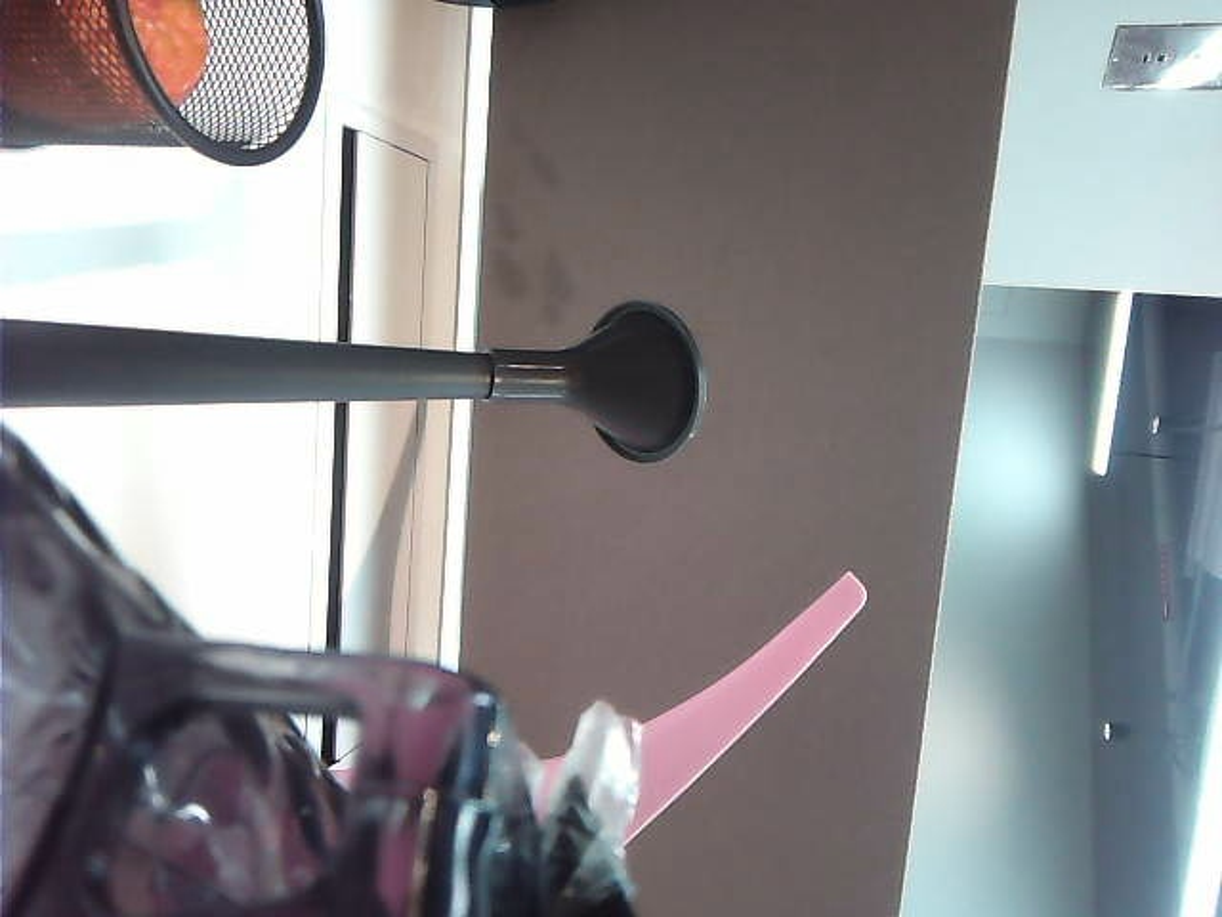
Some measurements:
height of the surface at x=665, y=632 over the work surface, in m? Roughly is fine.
roughly 0.17 m

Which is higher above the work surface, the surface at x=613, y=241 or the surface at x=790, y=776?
the surface at x=790, y=776

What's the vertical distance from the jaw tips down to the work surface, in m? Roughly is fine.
roughly 0.27 m

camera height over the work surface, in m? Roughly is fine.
roughly 0.30 m

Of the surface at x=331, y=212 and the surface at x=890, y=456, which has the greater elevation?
the surface at x=890, y=456

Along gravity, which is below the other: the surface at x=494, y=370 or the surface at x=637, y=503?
the surface at x=637, y=503

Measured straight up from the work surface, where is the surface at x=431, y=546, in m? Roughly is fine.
roughly 0.00 m

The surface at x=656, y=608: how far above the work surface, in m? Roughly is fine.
roughly 0.16 m

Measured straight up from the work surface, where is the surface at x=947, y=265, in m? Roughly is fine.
roughly 0.32 m

